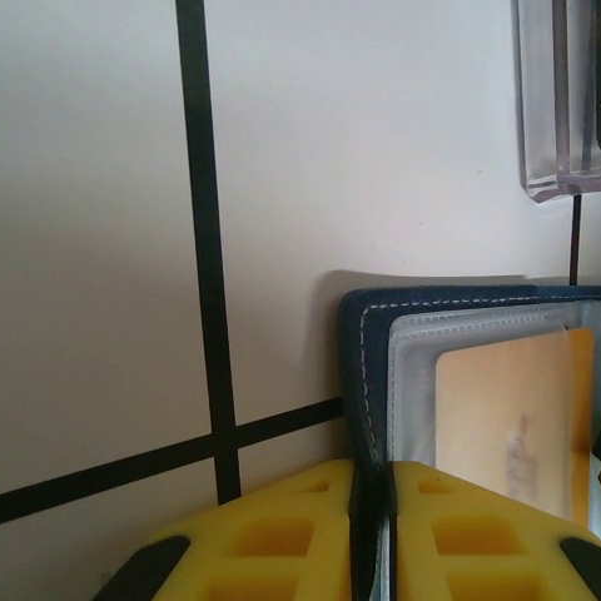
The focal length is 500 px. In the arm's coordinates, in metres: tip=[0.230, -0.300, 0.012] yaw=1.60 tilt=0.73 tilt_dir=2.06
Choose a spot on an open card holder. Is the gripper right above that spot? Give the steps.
Open card holder: pixel (359, 363)
Going straight down, the gripper lands at: (374, 483)
Offset right in the image ≈ -0.004 m
Offset up in the image ≈ 0.024 m
Image right, in the arm's axes = (cos(yaw), sin(yaw)) = (cos(1.60), sin(1.60)) = (-0.029, 1.000)
Image up, in the arm's axes = (-sin(yaw), cos(yaw)) = (-1.000, -0.029)
Move = offset right × image right + offset up × image up = -0.004 × (-0.029, 1.000) + 0.024 × (-1.000, -0.029) = (-0.024, -0.005) m
New position = tip + move = (0.230, -0.300) + (-0.024, -0.005) = (0.206, -0.305) m
Distance to move = √((-0.024)² + (-0.005)²) = 0.025 m
Lined up (within 0.02 m)? 0.025 ≥ 0.02, so no
